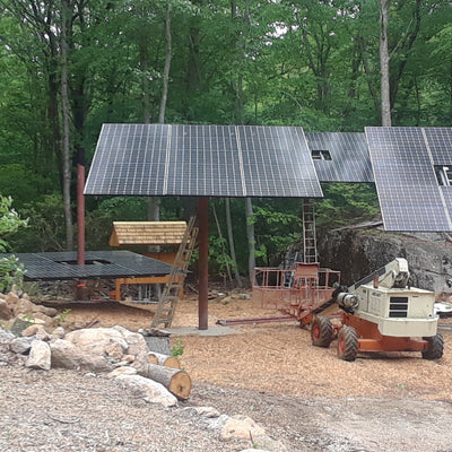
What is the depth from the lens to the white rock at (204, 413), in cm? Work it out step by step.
Edge pixels: (195, 412), (220, 412)
Actual size across the line of sight: about 28.6 cm
Size in the image = 220 - 195 = 25 px
Focal length: about 660 px
Depth = focal length * actual size / size in the image = 660 * 28.6 / 25 = 755.0 cm
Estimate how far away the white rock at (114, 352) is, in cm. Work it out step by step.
Edge pixels: (105, 351), (123, 351)
Actual size across the line of sight: about 25.0 cm
Size in the image = 123 - 105 = 18 px
Depth = focal length * actual size / size in the image = 660 * 25.0 / 18 = 916.7 cm
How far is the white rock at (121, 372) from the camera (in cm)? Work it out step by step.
Edge pixels: (106, 375), (136, 370)
Actual size across the line of sight: about 39.0 cm
Size in the image = sqrt((136 - 106)^2 + (375 - 370)^2) = 30 px
Depth = focal length * actual size / size in the image = 660 * 39.0 / 30 = 858.0 cm
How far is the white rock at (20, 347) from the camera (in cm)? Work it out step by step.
Edge pixels: (9, 346), (31, 346)
Actual size across the line of sight: about 28.5 cm
Size in the image = 31 - 9 = 22 px
Depth = focal length * actual size / size in the image = 660 * 28.5 / 22 = 855.0 cm
